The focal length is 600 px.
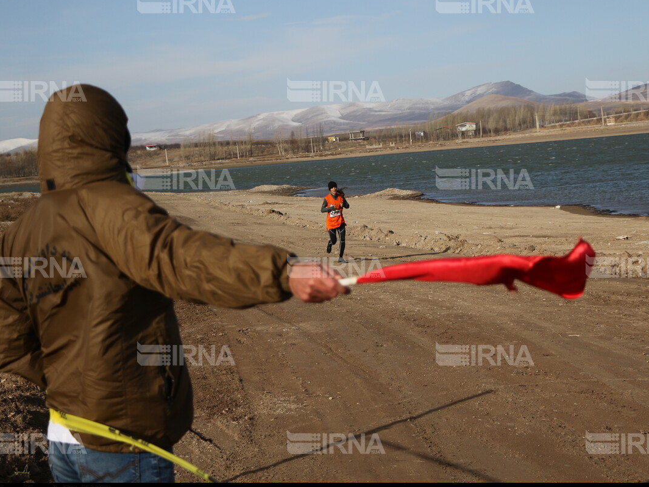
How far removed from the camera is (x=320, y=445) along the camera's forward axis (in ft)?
19.9

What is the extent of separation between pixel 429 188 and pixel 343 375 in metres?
49.5

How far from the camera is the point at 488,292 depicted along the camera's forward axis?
12635mm

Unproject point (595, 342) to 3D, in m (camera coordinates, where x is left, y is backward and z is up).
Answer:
(-4.11, -9.10, -1.50)

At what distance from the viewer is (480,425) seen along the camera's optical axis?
6.45 metres

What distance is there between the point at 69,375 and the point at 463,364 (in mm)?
6691

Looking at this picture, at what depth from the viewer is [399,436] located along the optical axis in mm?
6164

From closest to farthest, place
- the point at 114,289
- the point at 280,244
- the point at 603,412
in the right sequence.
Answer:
the point at 114,289, the point at 603,412, the point at 280,244

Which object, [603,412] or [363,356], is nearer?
[603,412]

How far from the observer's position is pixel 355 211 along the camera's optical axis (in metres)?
35.5

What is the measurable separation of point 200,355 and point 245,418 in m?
2.52

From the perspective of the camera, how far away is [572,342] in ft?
29.9

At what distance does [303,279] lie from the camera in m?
1.94

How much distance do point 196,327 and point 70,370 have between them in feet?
27.4

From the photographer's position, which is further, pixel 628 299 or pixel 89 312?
pixel 628 299

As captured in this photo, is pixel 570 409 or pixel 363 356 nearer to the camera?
pixel 570 409

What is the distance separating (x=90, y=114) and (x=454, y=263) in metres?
1.52

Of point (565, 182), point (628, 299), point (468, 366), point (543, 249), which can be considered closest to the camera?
point (468, 366)

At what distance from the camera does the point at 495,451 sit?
5.84 metres

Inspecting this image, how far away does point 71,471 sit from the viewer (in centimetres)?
254

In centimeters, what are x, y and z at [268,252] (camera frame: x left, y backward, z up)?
(18, -197, -3)

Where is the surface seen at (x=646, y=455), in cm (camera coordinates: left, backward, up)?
(-307, -571, -202)

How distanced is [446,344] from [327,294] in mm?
7685
